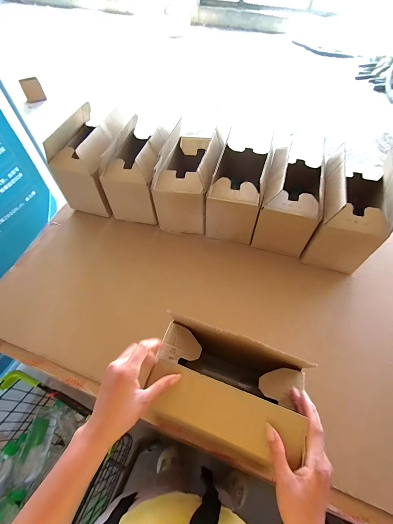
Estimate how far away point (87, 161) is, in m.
0.675
